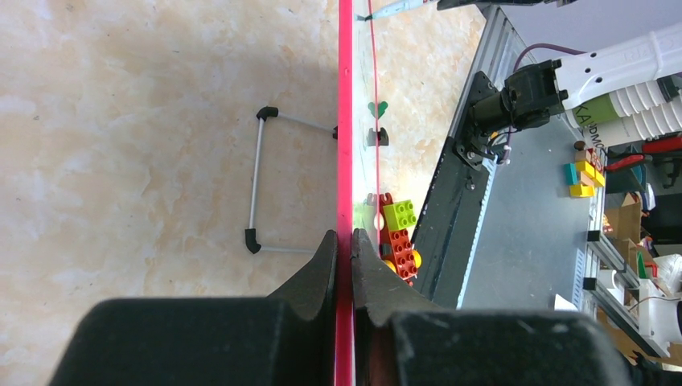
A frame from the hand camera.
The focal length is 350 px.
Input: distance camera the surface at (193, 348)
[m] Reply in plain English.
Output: Somewhere near 0.031 metres.
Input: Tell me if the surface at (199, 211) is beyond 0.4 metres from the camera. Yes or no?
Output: No.
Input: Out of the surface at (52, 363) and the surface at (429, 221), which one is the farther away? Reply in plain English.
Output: That would be the surface at (429, 221).
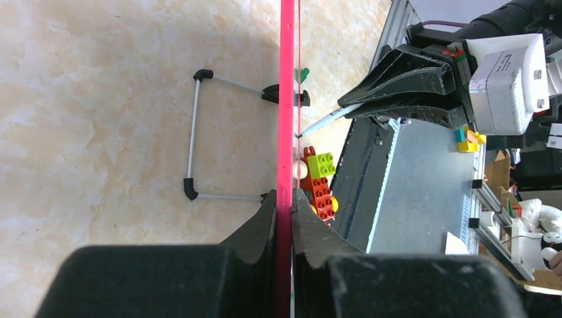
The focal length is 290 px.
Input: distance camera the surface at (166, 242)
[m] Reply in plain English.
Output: Somewhere near 0.299 metres.
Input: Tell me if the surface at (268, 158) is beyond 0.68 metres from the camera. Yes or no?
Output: No.
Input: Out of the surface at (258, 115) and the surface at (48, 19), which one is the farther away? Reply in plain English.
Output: That would be the surface at (258, 115).
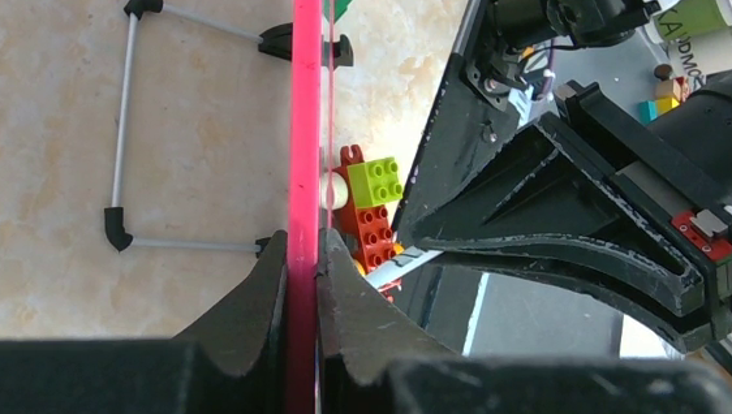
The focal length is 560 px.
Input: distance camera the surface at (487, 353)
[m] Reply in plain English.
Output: Somewhere near 0.543 metres.
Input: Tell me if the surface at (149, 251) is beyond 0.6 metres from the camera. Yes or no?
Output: No.
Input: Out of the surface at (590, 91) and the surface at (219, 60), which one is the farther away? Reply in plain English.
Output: That would be the surface at (219, 60).
